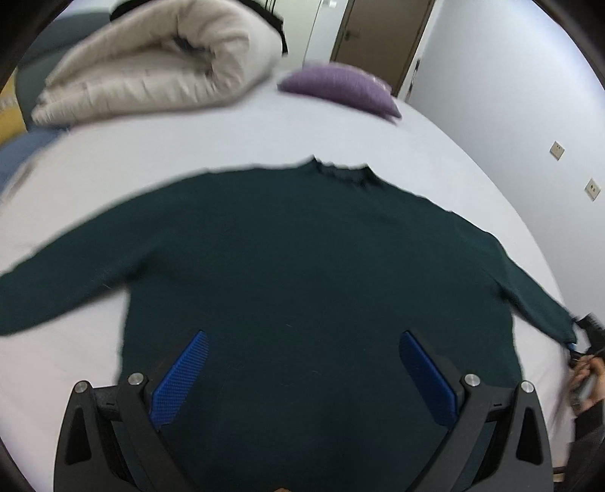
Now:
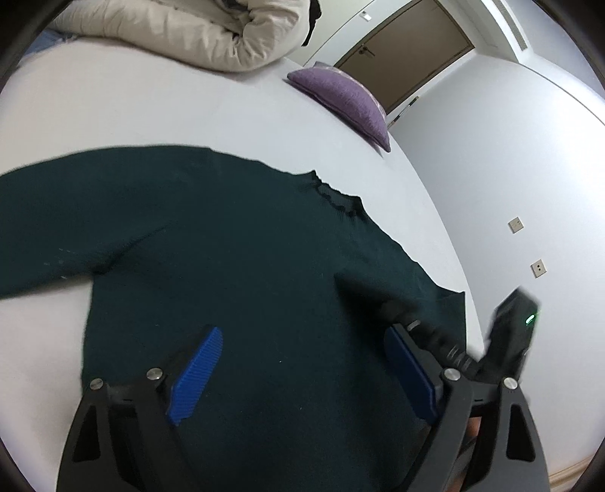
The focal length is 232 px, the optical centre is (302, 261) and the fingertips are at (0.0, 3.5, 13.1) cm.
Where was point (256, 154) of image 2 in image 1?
[257, 159]
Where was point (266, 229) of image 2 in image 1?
[269, 216]
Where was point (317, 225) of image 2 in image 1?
[323, 201]
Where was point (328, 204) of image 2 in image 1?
[334, 180]
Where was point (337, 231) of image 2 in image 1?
[349, 201]
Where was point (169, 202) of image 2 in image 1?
[180, 218]
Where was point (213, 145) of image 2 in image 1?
[214, 166]
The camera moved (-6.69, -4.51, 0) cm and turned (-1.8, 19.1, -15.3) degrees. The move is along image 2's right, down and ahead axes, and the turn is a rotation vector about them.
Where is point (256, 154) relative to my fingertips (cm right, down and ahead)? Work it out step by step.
In image 1: (257, 159)
Lens distortion: small
Without the rotation = (257, 159) rotated by (1.8, -19.1, 15.3) degrees = (203, 118)
Shift in x = 203 - 256 = -53 px
Pixels from centre = 203 - 302 = -99 px
Depth = (focal length · move right - pixels from centre · move ahead) / shift = (232 · (-6.69) - (-99) · 0) / (-53) = (-1552.08 - 0) / (-53) = -1552.08 / (-53) = 29.3 cm
Right of the camera ≈ -6.4 cm
Down from the camera ≈ -14.8 cm
From the fingertips = (right, down, depth) - fingertips = (-6.4, -14.8, 29.3) - (0.0, 3.5, 13.1) = (-6.4, -18.3, 16.2) cm
Would closing now pinch that exact spot? no
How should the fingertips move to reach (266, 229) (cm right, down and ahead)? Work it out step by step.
In image 1: (269, 216)
Lens distortion: small
Without the rotation = (269, 216) rotated by (1.8, -19.1, 15.3) degrees = (200, 184)
Shift in x = 200 - 266 = -66 px
Pixels from centre = 200 - 302 = -102 px
Depth = (focal length · move right - pixels from centre · move ahead) / shift = (232 · (-6.69) - (-102) · 0) / (-66) = (-1552.08 - 0) / (-66) = -1552.08 / (-66) = 23.5 cm
Right of the camera = (x - centre x) · depth / focal length = (266 - 302) · 23.5 / 232 = -3.6 cm
Down from the camera = (y - centre y) · depth / focal length = (229 - 261) · 23.5 / 232 = -3.2 cm
From the fingertips = (right, down, depth) - fingertips = (-3.6, -3.2, 23.5) - (0.0, 3.5, 13.1) = (-3.6, -6.7, 10.4) cm
Would closing now pinch that exact spot? no
